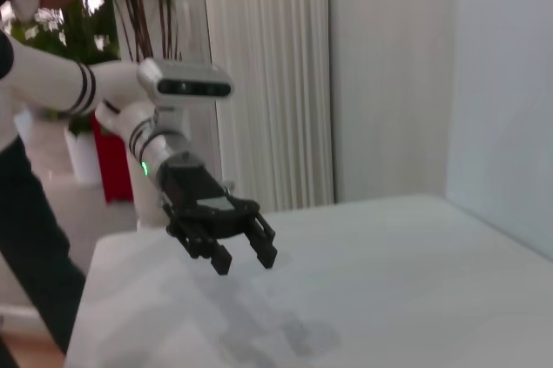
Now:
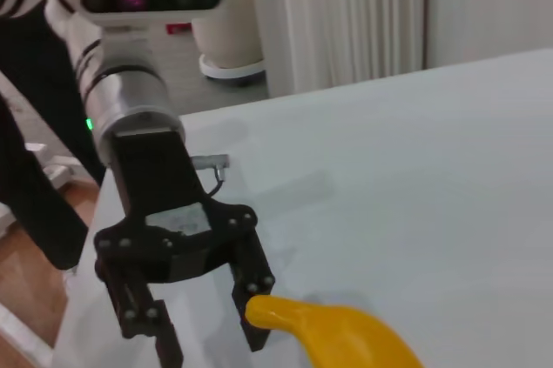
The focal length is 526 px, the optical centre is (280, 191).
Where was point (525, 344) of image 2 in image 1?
[402, 343]
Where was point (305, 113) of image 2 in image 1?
hidden
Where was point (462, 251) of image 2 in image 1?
[363, 300]
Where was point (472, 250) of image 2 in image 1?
[369, 300]
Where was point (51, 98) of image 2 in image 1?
[16, 232]
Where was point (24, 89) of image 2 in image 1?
out of view
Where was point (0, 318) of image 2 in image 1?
out of view
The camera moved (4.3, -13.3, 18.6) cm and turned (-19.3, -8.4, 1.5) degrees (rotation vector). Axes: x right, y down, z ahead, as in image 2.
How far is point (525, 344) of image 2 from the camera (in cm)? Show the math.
Match in image 1: (402, 343)
Lens distortion: small
With the camera's turn undone = (402, 343) rotated by (19.3, 8.4, -1.5) degrees = (483, 160)
Shift in y = 160 - 344 = -184 px
Pixels from centre = 160 - 191 = -31 px
Depth = (focal length × move down - pixels from centre × move ahead) / shift = (526 × (-13.3) - (-31) × 18.6) / (-184) = (-6995.8 - (-576.6)) / (-184) = -6419.2 / (-184) = 34.9 cm
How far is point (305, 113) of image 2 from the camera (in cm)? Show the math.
Match in image 1: hidden, so can't triangulate
Depth ≈ 64.8 cm
